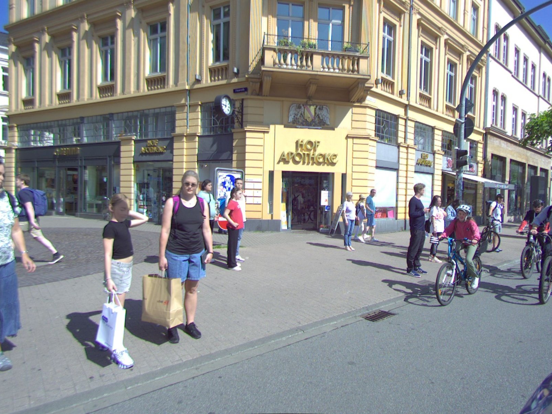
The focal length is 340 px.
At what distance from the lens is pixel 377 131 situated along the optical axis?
14.4m

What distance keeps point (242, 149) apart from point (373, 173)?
5.44 m

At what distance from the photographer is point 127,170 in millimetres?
16225

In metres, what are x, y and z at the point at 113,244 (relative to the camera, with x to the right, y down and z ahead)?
(-1.47, 0.33, 3.17)

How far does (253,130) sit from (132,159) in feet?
21.6

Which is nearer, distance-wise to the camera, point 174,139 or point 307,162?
point 307,162

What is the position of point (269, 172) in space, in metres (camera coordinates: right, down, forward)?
(-0.24, -1.36, 14.09)

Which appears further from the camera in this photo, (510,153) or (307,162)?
(510,153)

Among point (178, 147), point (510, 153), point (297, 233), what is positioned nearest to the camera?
point (297, 233)

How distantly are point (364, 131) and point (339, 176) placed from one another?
2.04 meters

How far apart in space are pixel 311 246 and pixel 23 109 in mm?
20193

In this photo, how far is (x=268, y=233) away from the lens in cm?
1247

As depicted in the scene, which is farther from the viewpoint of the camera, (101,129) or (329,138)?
(101,129)

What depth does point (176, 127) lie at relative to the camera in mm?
14865

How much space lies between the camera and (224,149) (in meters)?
13.8

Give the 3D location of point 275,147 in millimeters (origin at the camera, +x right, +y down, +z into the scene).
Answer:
(1, -2219, 13164)

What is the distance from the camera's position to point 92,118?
60.2 ft

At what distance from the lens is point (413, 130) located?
624 inches

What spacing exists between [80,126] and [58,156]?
241 centimetres

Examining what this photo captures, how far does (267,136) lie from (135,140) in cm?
689

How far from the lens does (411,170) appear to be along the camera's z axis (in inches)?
619

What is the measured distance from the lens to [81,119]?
18025 mm

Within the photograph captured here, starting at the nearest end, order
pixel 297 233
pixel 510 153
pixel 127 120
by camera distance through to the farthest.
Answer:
pixel 297 233
pixel 127 120
pixel 510 153
